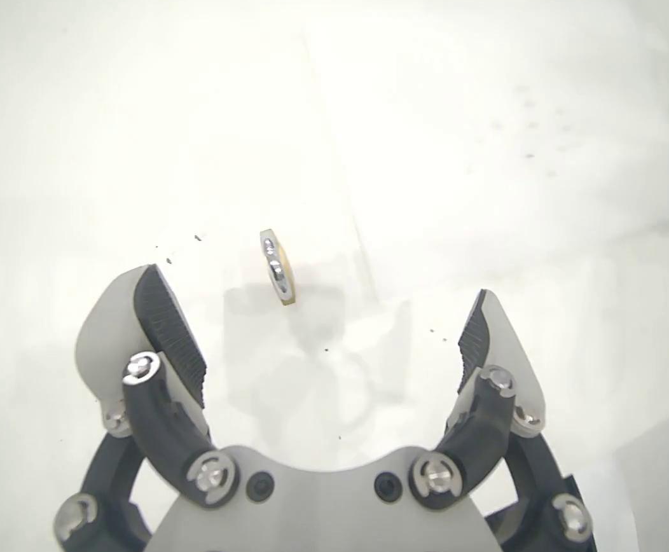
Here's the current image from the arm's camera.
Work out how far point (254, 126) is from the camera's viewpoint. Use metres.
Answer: 0.203 m
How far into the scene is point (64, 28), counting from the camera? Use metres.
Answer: 0.185 m
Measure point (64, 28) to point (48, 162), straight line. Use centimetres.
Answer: 9.5 cm
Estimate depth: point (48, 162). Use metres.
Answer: 0.184 m
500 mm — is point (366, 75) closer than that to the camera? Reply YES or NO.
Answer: YES
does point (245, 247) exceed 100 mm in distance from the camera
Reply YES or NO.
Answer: YES
